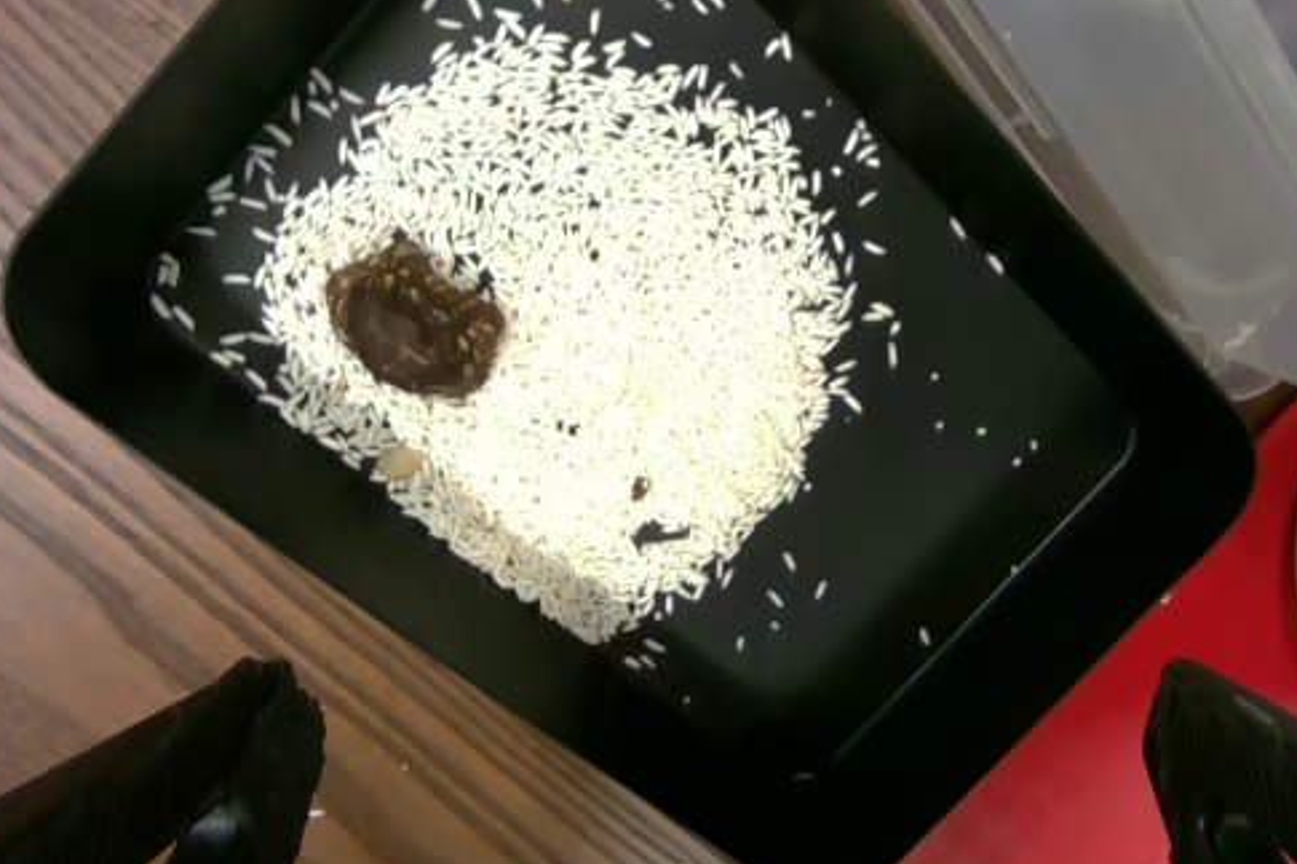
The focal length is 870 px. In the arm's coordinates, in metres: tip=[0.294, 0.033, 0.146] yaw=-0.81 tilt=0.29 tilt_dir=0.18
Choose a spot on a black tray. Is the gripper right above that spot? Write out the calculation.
Black tray: pixel (843, 726)
Where the gripper would land: (642, 404)
Offset right in the picture ~ 0.066 m
Offset up in the picture ~ -0.112 m
Picture right, in the arm's axes = (cos(yaw), sin(yaw)) = (cos(-0.81), sin(-0.81)) = (0.689, -0.724)
Picture up, in the arm's axes = (-sin(yaw), cos(yaw)) = (0.724, 0.689)
Move = offset right * picture right + offset up * picture up = 0.066 * (0.689, -0.724) + (-0.112) * (0.724, 0.689) = (-0.036, -0.125) m
Goal = tip + move = (0.294, 0.033) + (-0.036, -0.125) = (0.258, -0.092) m
Length of the move = sqrt((-0.036)**2 + (-0.125)**2) = 0.130 m
Lined up (within 0.02 m)? 0.130 >= 0.02, so no
